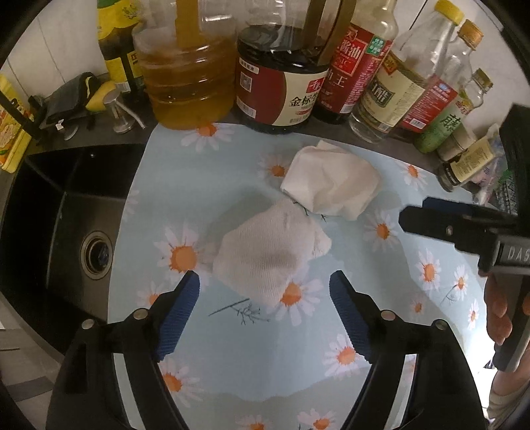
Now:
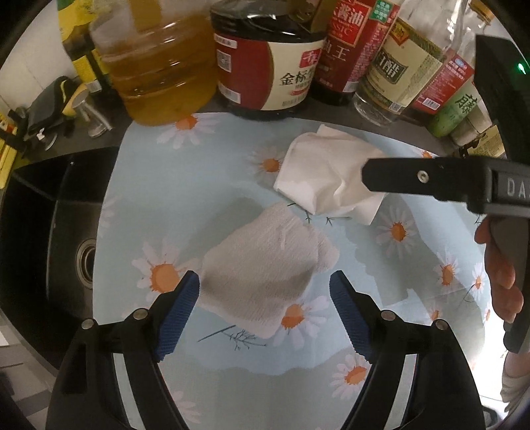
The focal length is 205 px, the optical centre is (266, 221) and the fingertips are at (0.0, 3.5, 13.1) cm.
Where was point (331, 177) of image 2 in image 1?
[326, 182]
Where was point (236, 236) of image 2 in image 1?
[247, 225]
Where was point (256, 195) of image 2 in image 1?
[265, 193]
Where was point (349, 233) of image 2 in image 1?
[341, 229]
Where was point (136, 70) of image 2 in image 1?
[171, 80]
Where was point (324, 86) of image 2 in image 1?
[325, 107]
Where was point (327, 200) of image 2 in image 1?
[322, 200]
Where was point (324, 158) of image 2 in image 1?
[321, 167]
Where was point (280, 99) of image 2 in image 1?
[288, 117]
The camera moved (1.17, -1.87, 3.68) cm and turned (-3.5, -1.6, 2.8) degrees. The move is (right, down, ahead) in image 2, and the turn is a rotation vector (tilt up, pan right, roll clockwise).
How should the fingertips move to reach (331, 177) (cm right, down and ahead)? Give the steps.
Same point in image 1: (326, 182)
Lens distortion: too large to triangulate
Estimated depth ≈ 14.5 cm
Right of the camera ≈ 4.9 cm
Down from the camera ≈ -3.3 cm
From the fingertips = (right, down, depth) − fingertips = (4.9, -3.3, 14.5) − (0.0, 3.5, 13.1) = (4.9, -6.8, 1.4) cm
Between the fingers? no
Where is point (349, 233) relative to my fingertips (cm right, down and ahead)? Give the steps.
Same point in image 1: (341, 229)
Lens distortion: small
With the camera's turn undone = (341, 229) rotated by (3.5, 1.6, -2.8) degrees = (348, 213)
Parallax in y = 213 − 233 = -20 px
Pixels from centre = 213 − 221 = -8 px
Depth = (focal length × move down − pixels from centre × move ahead) ÷ parallax = (205 × (-1.87) − (-8) × 3.68) ÷ (-20) = (-383.35 − (-29.44)) ÷ (-20) = -353.91 ÷ (-20) = 17.7 cm
Right of the camera ≈ 7.6 cm
Down from the camera ≈ 1.2 cm
From the fingertips = (right, down, depth) − fingertips = (7.6, 1.2, 17.7) − (0.0, 3.5, 13.1) = (7.6, -2.3, 4.6) cm
Between the fingers? no
